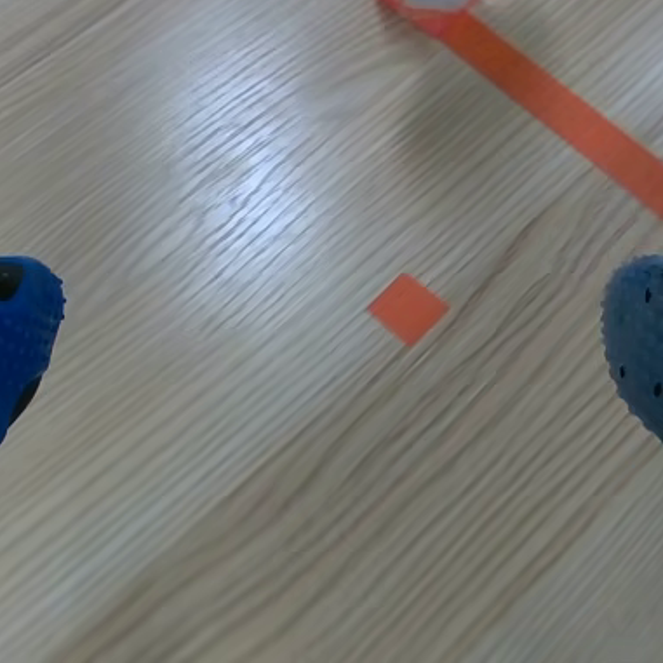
**Question:** Would you say the small orange-red tape square at 408,310 is wider than 2 inches? Answer yes or no.
**Answer:** no

**Question:** Please report the distance between the lens and the light wooden desk at 152,89. I need it in inches.
**Answer:** 10.5 inches

**Question:** If you measured straight from the light wooden desk at 152,89 to the small orange-red tape square at 408,310 with a ruler, what would you get, in inches?
**Answer:** 5.1 inches

